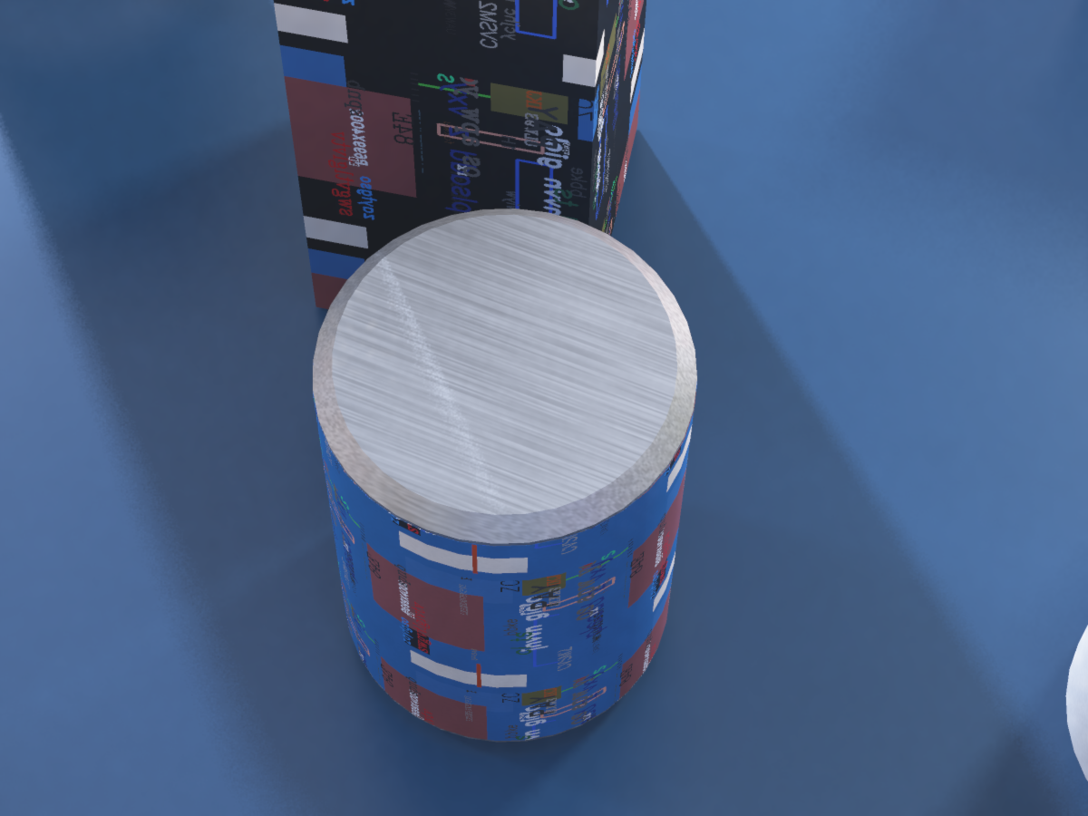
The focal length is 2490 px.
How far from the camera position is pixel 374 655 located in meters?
0.542

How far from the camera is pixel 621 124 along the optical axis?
0.586 meters

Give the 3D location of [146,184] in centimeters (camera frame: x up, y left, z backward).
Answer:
(5.6, 10.0, -62.5)

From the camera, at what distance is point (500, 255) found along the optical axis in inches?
19.16

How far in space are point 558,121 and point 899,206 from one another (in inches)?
5.40

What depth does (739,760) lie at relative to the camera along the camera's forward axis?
0.554 meters

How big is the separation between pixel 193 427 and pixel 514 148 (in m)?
0.116

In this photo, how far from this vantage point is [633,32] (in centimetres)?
57.0

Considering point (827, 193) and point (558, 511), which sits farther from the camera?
point (827, 193)

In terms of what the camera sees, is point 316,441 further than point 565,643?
Yes

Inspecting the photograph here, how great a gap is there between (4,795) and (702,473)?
0.575 ft

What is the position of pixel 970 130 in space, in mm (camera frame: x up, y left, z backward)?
(71, -109, -636)

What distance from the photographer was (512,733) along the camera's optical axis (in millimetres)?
547

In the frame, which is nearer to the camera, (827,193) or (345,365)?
(345,365)

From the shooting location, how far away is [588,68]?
50.0cm

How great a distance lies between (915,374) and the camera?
0.601 meters

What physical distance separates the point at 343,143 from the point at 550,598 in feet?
0.391
